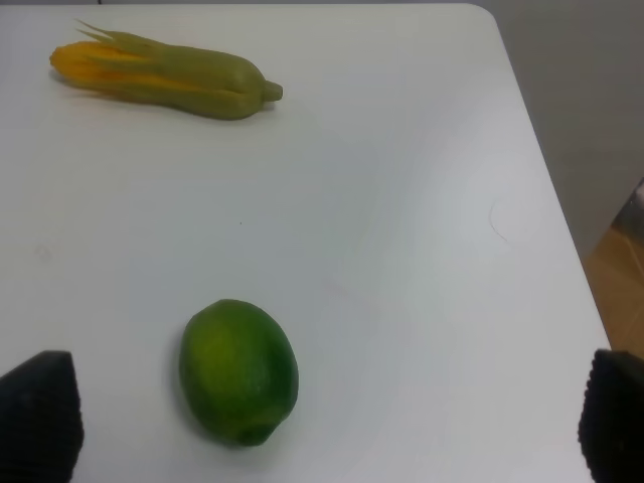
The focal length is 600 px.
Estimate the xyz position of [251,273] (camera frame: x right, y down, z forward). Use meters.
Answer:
(-0.046, 0.019, 0.409)

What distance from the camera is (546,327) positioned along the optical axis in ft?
1.26

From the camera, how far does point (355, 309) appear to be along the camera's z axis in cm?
39.2

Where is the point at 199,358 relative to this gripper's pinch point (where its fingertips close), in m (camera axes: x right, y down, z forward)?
(-0.069, 0.031, 0.209)

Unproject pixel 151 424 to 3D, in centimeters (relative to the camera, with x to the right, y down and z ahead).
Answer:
(-9.5, 10.1, 34.6)

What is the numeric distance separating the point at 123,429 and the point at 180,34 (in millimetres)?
376

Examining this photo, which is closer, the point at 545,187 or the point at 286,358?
the point at 286,358

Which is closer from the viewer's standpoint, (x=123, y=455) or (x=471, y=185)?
(x=123, y=455)

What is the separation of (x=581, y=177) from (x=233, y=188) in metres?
0.63

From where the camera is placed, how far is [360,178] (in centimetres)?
46.3

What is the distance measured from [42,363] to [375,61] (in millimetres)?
490

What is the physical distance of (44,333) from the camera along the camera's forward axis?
0.38 metres

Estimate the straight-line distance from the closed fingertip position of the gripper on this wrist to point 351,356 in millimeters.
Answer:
255

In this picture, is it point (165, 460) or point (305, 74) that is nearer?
point (165, 460)

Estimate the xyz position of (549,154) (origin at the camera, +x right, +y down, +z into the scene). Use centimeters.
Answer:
(31.9, -12.6, 84.5)

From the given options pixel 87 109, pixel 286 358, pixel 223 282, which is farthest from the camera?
pixel 87 109

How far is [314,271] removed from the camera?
0.41 meters

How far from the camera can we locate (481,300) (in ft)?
1.30

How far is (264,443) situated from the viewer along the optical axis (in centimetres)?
33.8

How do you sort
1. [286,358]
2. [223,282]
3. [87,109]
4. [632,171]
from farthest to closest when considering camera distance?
[632,171] > [87,109] > [223,282] > [286,358]

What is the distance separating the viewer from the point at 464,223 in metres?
0.43

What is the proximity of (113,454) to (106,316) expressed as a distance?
0.09m

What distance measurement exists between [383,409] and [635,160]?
2.264 feet

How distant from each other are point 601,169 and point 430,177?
0.53 meters

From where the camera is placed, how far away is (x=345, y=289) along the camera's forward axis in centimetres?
40.2

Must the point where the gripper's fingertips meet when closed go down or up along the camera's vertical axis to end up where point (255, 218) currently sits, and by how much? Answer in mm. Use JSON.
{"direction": "up", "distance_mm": 50}

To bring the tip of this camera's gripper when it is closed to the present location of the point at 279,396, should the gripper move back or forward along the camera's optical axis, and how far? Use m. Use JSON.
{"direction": "forward", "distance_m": 0.198}
